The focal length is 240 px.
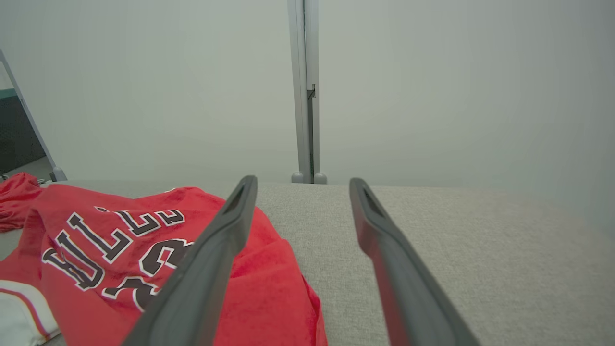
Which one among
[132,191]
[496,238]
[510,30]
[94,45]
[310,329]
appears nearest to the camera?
[310,329]

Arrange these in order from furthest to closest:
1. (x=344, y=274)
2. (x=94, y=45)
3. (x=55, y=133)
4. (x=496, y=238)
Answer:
(x=55, y=133) → (x=94, y=45) → (x=496, y=238) → (x=344, y=274)

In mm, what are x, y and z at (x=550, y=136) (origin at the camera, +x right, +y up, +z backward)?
(625, 87, -571)

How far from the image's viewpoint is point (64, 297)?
0.172m

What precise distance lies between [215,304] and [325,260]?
20.0 cm

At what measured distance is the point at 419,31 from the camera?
20.51 inches

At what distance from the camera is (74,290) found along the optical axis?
0.583 feet

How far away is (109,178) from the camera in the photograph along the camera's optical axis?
0.864 meters

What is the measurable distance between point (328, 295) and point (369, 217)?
0.535 feet

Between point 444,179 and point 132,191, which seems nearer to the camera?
point 132,191

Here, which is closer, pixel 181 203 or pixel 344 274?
pixel 344 274

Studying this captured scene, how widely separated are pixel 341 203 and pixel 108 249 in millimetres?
281

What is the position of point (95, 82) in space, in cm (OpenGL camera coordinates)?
(-65.0, 27.1, -69.8)

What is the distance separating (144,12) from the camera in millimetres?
589

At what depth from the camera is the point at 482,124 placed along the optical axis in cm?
58.7

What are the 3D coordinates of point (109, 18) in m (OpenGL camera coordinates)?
(-0.535, 0.413, -0.609)

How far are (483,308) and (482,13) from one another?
589mm

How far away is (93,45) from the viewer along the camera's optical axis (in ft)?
2.127

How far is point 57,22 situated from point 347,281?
101.9cm

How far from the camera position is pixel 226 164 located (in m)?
0.756

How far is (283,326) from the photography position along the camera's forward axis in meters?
0.180

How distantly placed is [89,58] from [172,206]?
71.1cm
